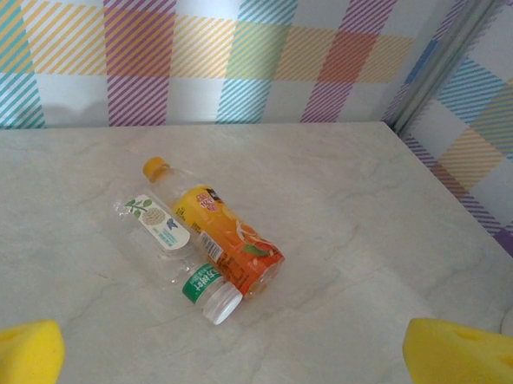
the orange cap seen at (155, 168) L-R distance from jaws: 9 centimetres left
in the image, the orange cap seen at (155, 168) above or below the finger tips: above
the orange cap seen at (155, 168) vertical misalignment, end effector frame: 6 centimetres down
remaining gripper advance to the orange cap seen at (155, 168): 33 centimetres
